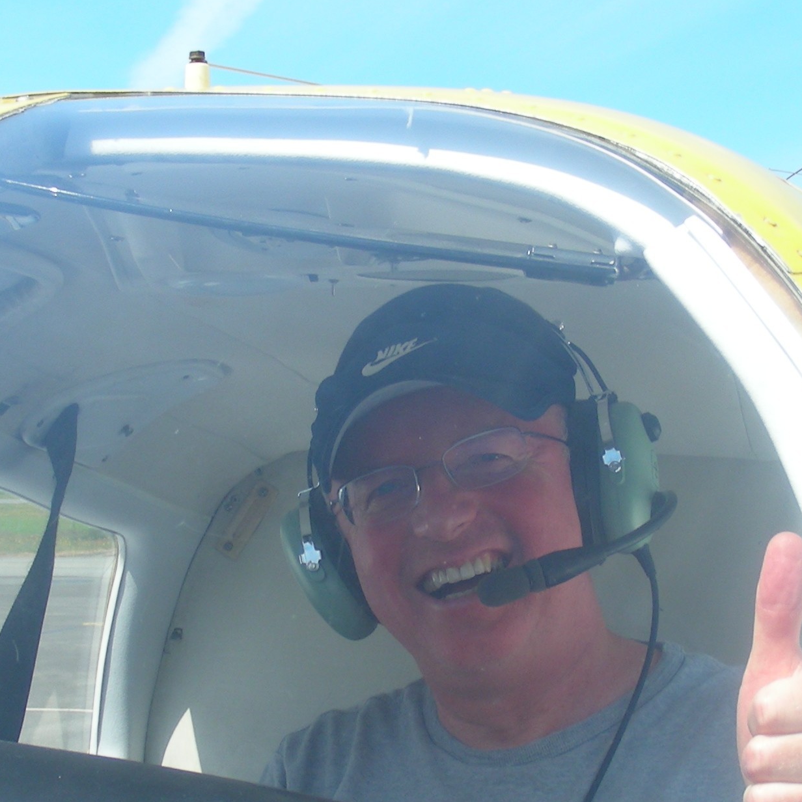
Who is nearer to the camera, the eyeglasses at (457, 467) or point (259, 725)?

the eyeglasses at (457, 467)

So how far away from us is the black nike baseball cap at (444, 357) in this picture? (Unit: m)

0.932 m

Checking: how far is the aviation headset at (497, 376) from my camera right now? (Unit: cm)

93.0 cm

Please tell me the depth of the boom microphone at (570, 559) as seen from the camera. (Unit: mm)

933 mm

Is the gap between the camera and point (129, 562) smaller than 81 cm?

no

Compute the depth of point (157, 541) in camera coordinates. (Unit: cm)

137.4 cm

